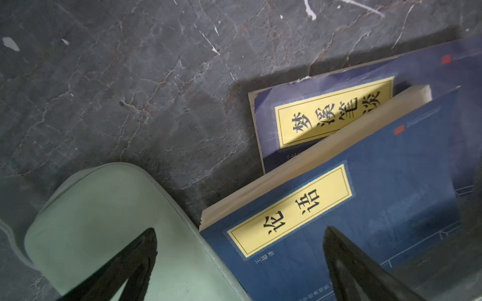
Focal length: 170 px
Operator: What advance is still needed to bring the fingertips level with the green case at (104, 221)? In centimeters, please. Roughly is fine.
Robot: 1 centimeter
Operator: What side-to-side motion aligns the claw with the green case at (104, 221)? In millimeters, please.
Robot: left 81 millimeters
